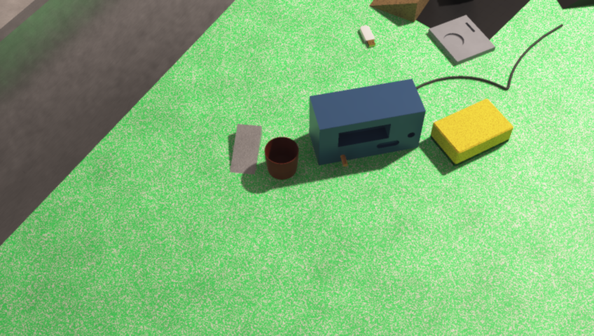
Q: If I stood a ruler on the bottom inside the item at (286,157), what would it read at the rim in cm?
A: 4.4 centimetres
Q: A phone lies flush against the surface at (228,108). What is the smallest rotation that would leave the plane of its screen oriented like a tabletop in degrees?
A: 0 deg
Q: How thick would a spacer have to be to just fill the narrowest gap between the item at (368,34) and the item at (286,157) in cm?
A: 28.3 centimetres
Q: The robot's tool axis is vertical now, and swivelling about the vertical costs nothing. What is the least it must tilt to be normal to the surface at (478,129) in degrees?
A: 0 deg
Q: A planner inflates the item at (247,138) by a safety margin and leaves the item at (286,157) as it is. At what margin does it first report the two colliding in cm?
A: 1.8 centimetres
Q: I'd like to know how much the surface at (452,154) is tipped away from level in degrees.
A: 90 deg
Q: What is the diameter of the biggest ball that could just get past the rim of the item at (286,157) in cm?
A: 5.1 centimetres
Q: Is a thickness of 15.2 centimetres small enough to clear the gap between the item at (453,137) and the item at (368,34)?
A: yes
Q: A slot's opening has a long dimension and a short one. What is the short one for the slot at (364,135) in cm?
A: 3.5 centimetres
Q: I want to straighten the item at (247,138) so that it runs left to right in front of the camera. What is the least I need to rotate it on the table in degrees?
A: 84 deg
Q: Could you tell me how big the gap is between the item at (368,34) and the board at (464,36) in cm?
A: 10.1 centimetres
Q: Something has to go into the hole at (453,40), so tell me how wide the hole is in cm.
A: 3.7 centimetres
